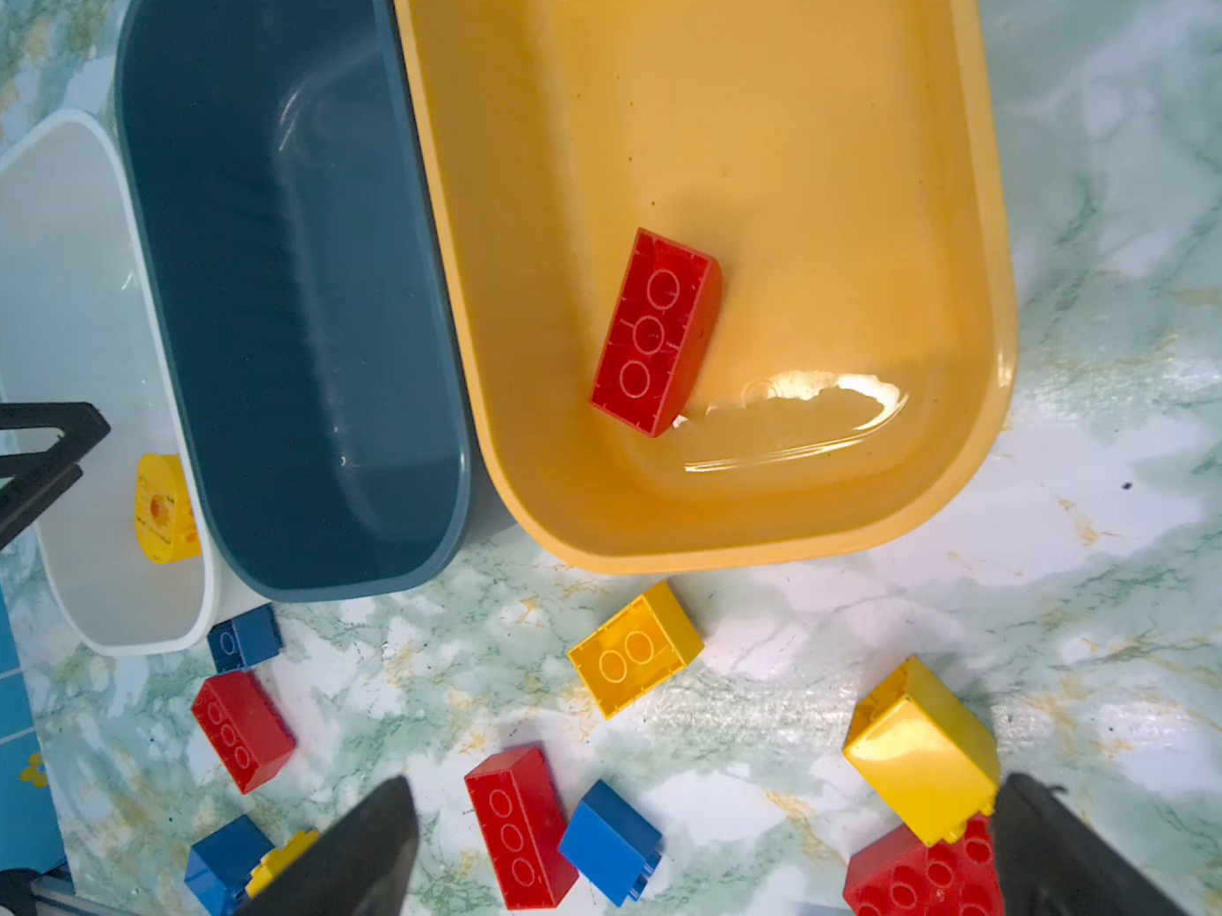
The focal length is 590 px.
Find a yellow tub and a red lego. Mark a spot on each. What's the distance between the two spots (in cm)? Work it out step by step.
Yellow tub: at (752, 107), depth ≈ 21.3 cm
Red lego: at (669, 291), depth ≈ 21.3 cm
Difference in the image plane ≈ 6.9 cm
Depth difference = 21.3 − 21.3 = 0.0 cm
Distance = √(difference in the image plane² + depth difference²) = √(6.9² + 0.0²) = 6.9 cm
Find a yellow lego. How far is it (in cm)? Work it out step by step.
Pixel: (921, 748)
Opposite edges: (882, 796), (972, 715)
Apparent size = √((972 − 882)² + (796 − 715)²) = 121 px
True size ≈ 4.0 cm
Depth = focal length × true size ÷ apparent size = 590 × 4.0 ÷ 121 = 19.5 cm
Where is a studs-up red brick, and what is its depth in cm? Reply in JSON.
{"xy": [921, 895], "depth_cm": 8.7}
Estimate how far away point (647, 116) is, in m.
0.228
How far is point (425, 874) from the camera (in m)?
0.342
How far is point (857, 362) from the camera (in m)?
0.210
